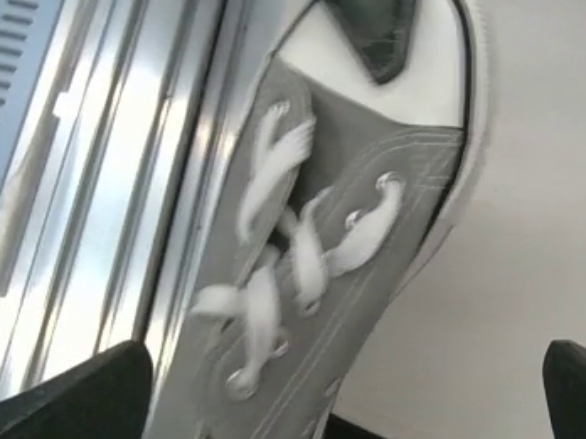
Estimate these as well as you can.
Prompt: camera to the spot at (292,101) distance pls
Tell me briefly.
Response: Close to 0.231 metres.

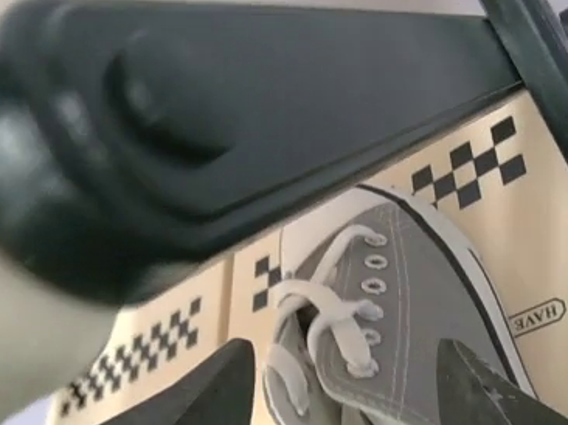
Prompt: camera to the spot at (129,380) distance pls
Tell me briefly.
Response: Close to 0.449 metres.

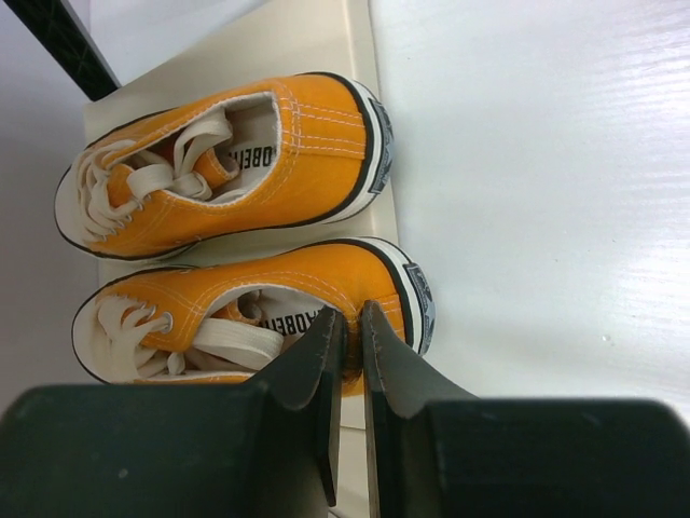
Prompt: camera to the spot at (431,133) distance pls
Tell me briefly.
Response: Close to 0.208 metres.

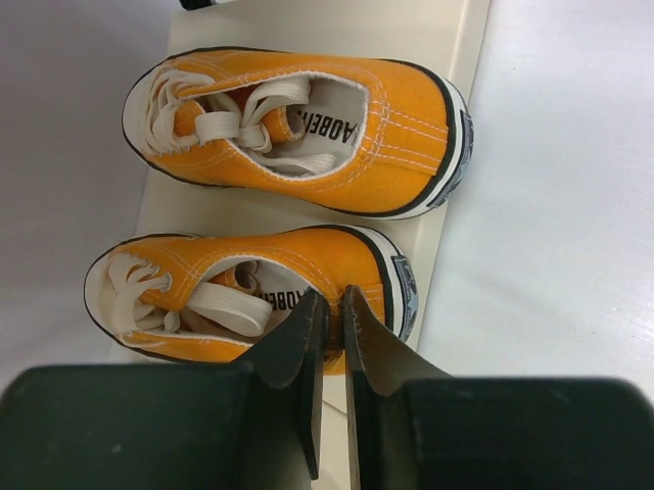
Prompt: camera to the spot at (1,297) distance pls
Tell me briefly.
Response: Close to 0.327 metres.

